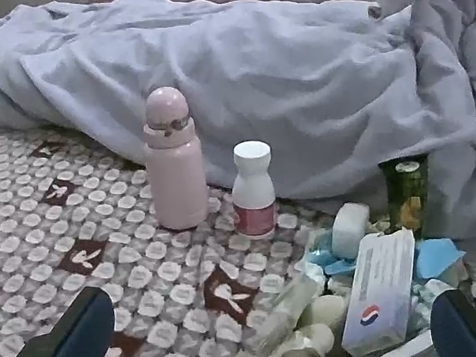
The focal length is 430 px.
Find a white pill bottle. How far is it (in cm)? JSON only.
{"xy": [254, 191], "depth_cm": 47.0}
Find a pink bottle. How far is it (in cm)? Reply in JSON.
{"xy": [174, 166], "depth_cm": 46.9}
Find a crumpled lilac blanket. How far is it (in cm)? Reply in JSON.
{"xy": [347, 92], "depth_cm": 45.9}
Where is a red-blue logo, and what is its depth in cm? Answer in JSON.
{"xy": [369, 316], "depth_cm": 29.7}
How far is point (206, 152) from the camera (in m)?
0.59
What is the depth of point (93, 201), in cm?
55.6
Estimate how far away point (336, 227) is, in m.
0.43
